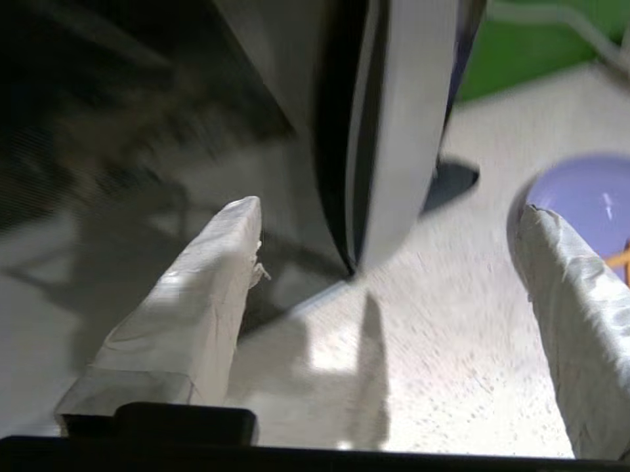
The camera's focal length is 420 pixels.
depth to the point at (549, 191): 35.9 cm.
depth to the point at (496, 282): 33.7 cm.
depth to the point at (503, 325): 31.8 cm.
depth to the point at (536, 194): 35.5 cm.
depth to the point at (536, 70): 46.1 cm.
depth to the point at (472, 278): 34.0 cm.
